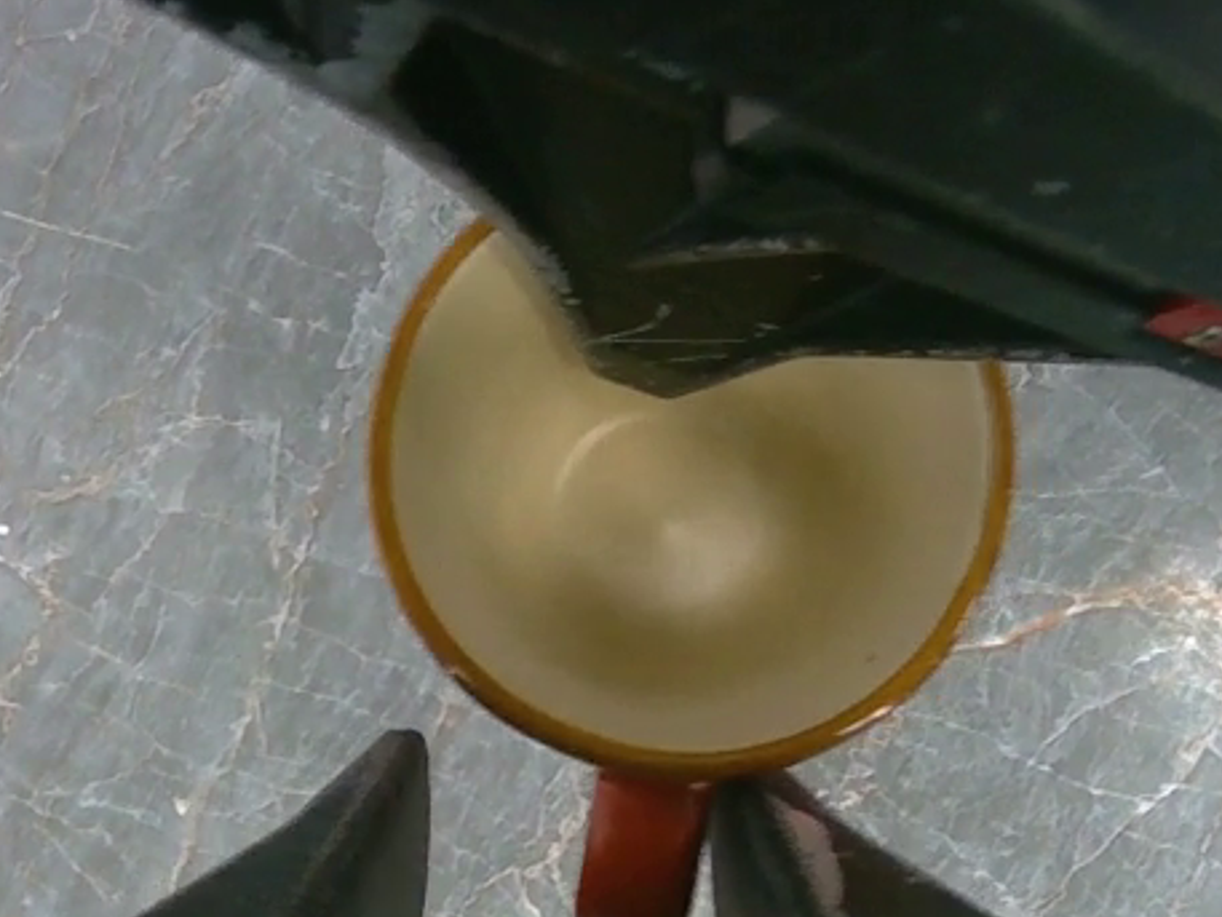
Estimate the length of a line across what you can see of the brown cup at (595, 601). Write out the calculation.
Actual size ≈ 5.6 cm
Edges: (377, 541), (916, 689)
Size in pixels = √((916 - 377)² + (689 - 541)²) = 559 px
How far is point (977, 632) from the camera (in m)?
0.248
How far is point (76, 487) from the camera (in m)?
0.301
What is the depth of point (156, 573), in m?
0.295
